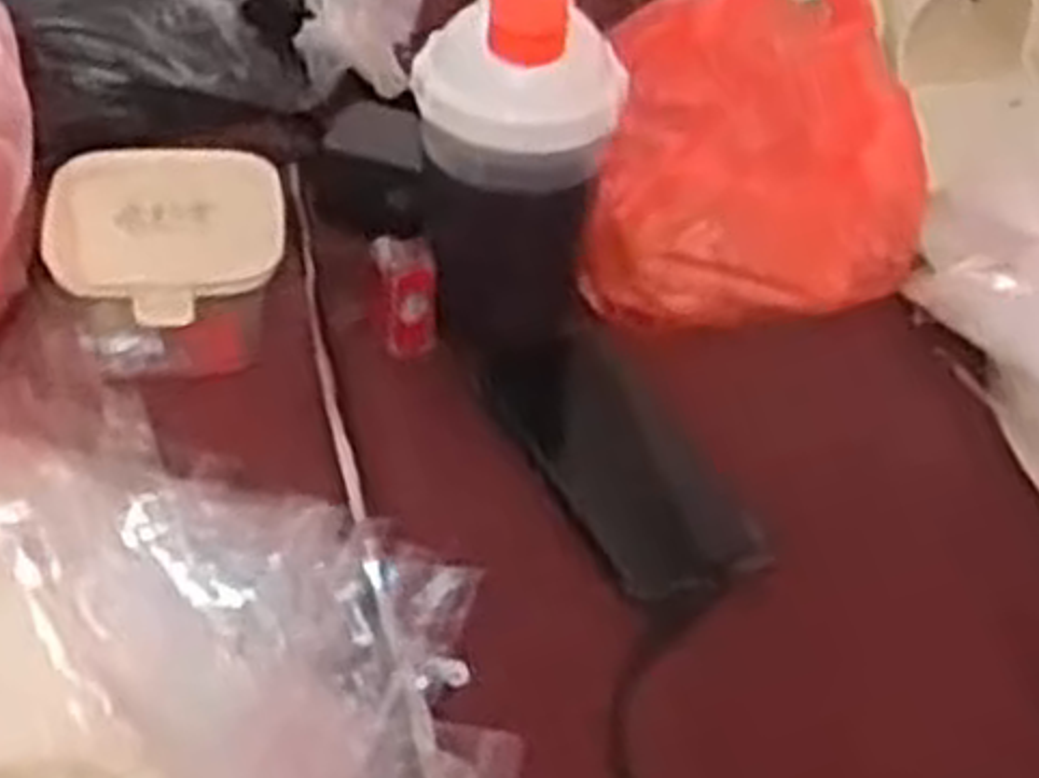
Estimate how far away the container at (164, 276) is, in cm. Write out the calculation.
Edges: (39, 253), (288, 253)
Physical size ≈ 12.1 cm
Size in pixels = 288 − 39 = 249 px
Focal length ≈ 1650 px
Distance = focal length × physical size ÷ size in pixels = 1650 × 12.1 ÷ 249 = 80.2 cm
